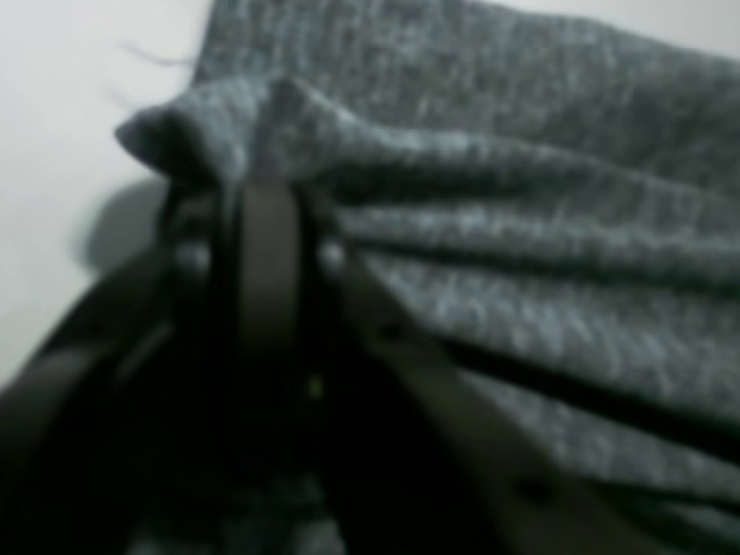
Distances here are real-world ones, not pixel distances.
range the spot at pixel [302, 31] to the spot at pixel [683, 246] ... 3.3 in
range the spot at pixel [394, 217] to the spot at pixel [567, 62] ... 2.0 in
range the spot at pixel [41, 238] to the spot at pixel [730, 485] ... 5.5 in
distance from camera to the spot at pixel [567, 62] ... 5.9 in
the spot at pixel [730, 485] depth ... 5.6 in
estimated depth of the spot at pixel [683, 246] ... 5.7 in
